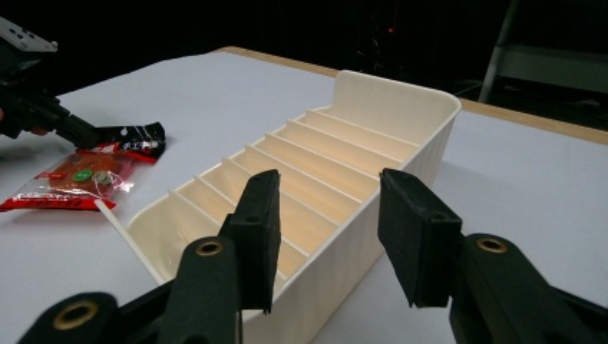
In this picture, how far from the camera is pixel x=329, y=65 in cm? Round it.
I'd say 174 cm.
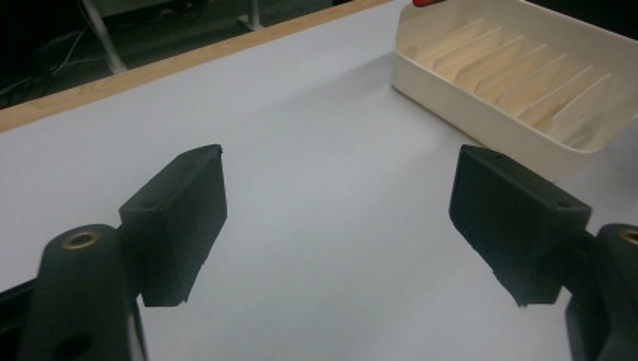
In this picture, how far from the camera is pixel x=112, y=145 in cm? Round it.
I'd say 32 cm.
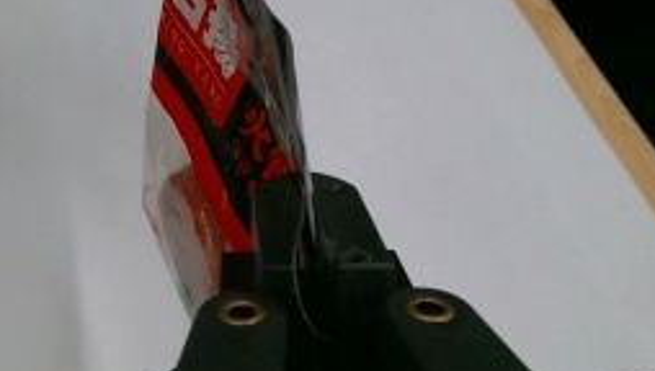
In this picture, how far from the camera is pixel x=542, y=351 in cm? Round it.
I'd say 35 cm.
